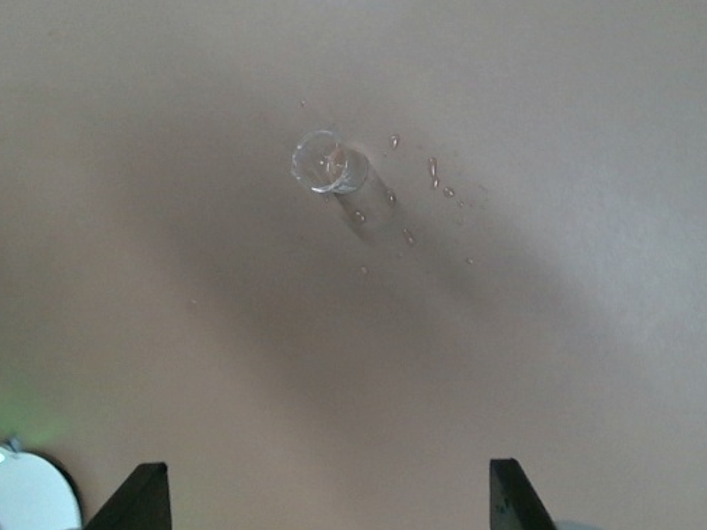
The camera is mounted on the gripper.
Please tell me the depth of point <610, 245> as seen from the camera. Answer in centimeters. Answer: Around 43.7 centimeters.
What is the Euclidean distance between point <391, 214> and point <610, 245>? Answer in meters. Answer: Looks like 0.188 meters.
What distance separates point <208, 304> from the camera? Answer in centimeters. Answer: I'd estimate 57.1 centimeters.
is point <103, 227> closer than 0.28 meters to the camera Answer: nope
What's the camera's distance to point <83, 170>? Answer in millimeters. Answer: I'd say 617 millimeters.
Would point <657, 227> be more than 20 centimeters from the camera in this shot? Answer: yep
